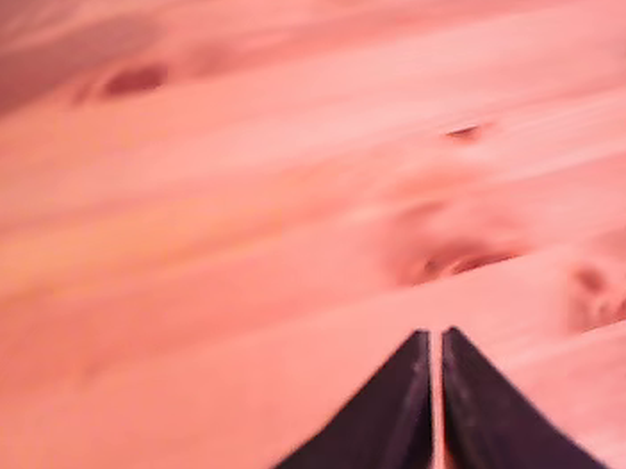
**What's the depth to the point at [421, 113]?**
From where the picture was taken, the point at [421, 113] is about 0.424 m away.

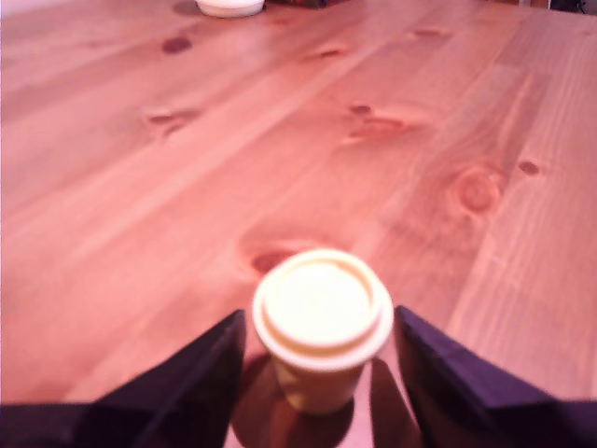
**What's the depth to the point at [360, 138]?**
From where the picture was taken, the point at [360, 138] is about 0.251 m away.

